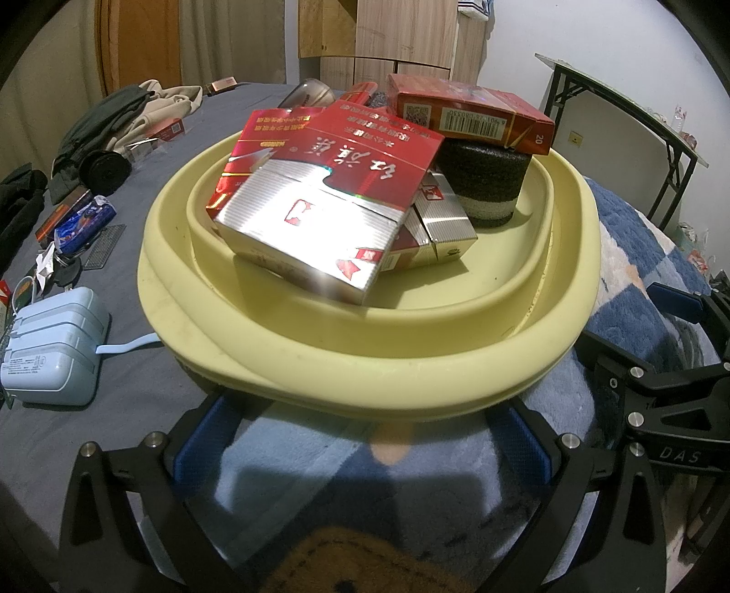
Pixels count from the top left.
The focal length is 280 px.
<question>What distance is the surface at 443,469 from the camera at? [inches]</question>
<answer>approximately 3.3 in</answer>
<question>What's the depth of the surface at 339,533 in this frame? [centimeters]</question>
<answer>approximately 7.0 cm</answer>
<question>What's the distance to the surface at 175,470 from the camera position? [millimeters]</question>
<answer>approximately 54 mm</answer>
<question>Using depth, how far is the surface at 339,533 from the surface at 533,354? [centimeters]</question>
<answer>approximately 8.4 cm</answer>
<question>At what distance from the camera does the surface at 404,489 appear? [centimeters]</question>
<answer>approximately 8.1 cm</answer>
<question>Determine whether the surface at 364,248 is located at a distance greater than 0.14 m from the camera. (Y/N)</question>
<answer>N</answer>
